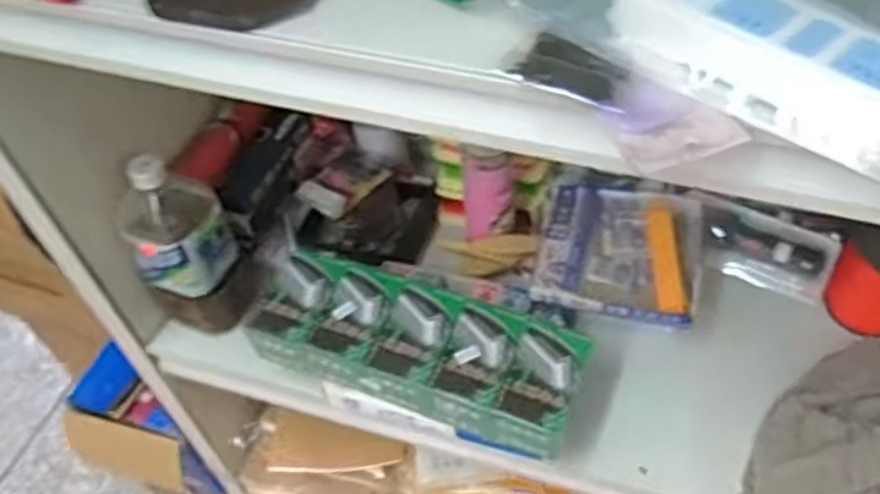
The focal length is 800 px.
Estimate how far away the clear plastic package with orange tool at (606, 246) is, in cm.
82.5
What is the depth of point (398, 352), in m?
0.738
